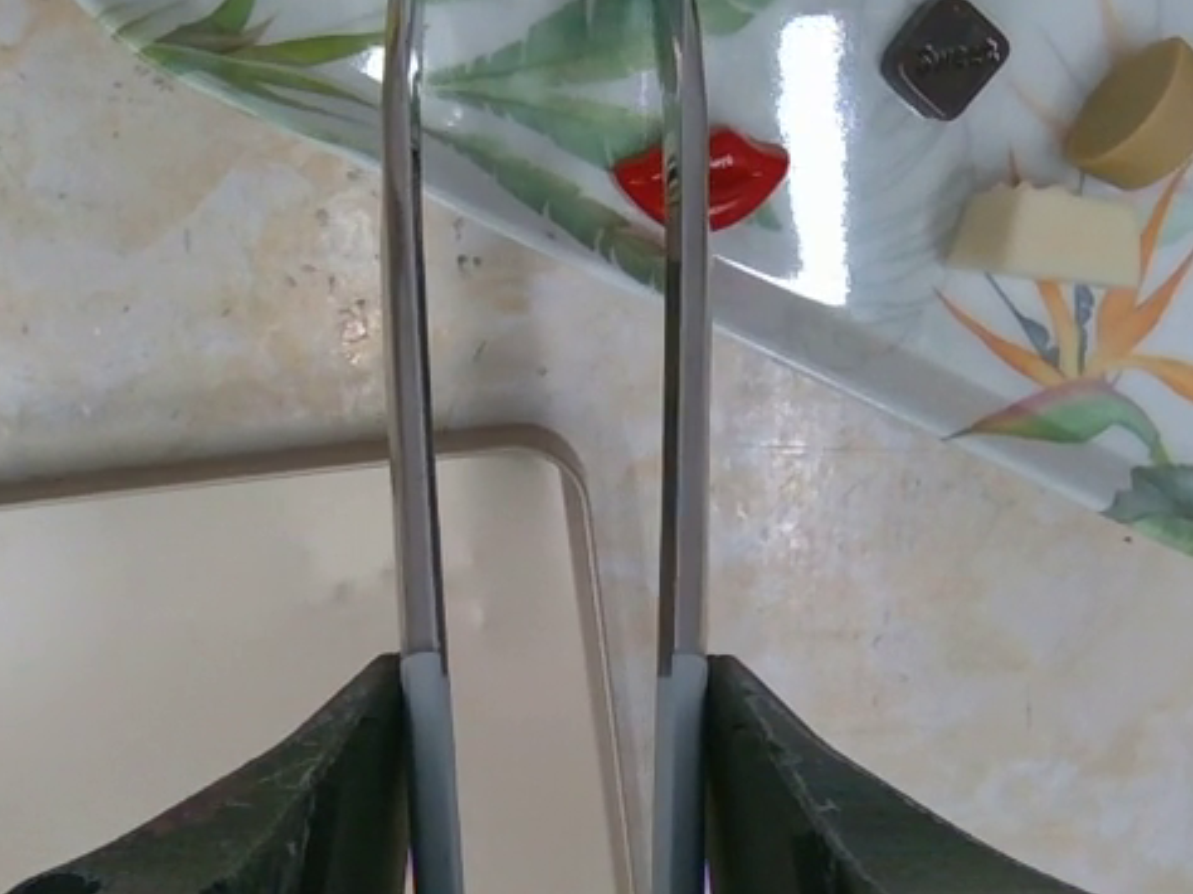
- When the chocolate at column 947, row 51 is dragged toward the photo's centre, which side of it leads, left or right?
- left
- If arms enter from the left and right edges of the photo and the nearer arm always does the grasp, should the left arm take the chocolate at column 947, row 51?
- no
